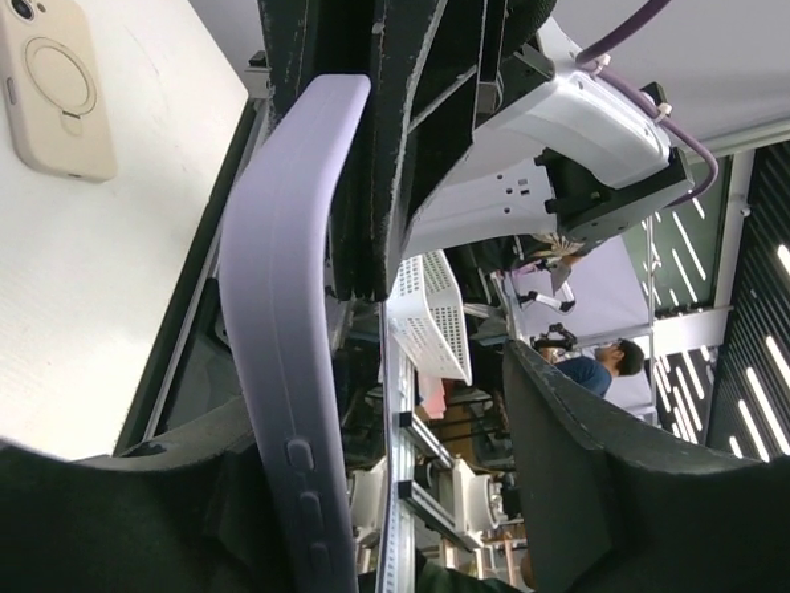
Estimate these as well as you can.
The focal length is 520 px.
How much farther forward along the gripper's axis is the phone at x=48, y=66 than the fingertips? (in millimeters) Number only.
282
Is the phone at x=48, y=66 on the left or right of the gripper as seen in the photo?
left
